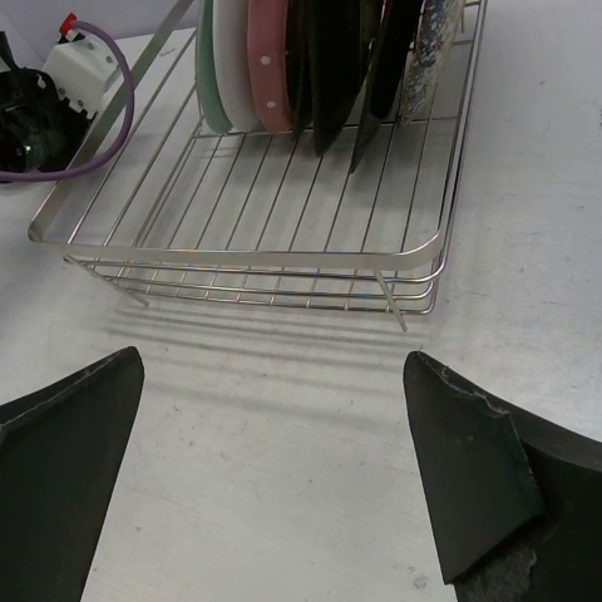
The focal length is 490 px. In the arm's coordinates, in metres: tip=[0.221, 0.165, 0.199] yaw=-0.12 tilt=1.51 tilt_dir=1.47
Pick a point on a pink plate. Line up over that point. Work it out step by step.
Pink plate: at (276, 109)
Where the gripper would land: (386, 506)
Gap right in the image ≈ -0.045 m
Gap up in the image ≈ 0.305 m
Image right, in the arm's axes = (cos(yaw), sin(yaw)) = (cos(-0.12), sin(-0.12)) = (0.993, -0.120)
Image up, in the arm's axes = (-sin(yaw), cos(yaw)) = (0.120, 0.993)
Move = gap right × image right + gap up × image up = -0.045 × (0.993, -0.120) + 0.305 × (0.120, 0.993) = (-0.008, 0.308) m
Goal = tip + move = (0.221, 0.165) + (-0.008, 0.308) = (0.213, 0.473) m
Distance to move = √((-0.008)² + 0.308²) = 0.308 m
Lined up before the move (within 0.02 m)? 0.308 ≥ 0.02, so no
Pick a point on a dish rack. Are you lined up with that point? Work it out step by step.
Dish rack: at (198, 213)
Where the gripper would land: (386, 506)
Gap right in the image ≈ -0.154 m
Gap up in the image ≈ 0.287 m
Image right, in the arm's axes = (cos(yaw), sin(yaw)) = (cos(-0.12), sin(-0.12)) = (0.993, -0.120)
Image up, in the arm's axes = (-sin(yaw), cos(yaw)) = (0.120, 0.993)
Move = gap right × image right + gap up × image up = -0.154 × (0.993, -0.120) + 0.287 × (0.120, 0.993) = (-0.118, 0.303) m
Goal = tip + move = (0.221, 0.165) + (-0.118, 0.303) = (0.103, 0.468) m
Distance to move = √((-0.118)² + 0.303²) = 0.325 m
Lined up (within 0.02 m)? 0.325 ≥ 0.02, so no
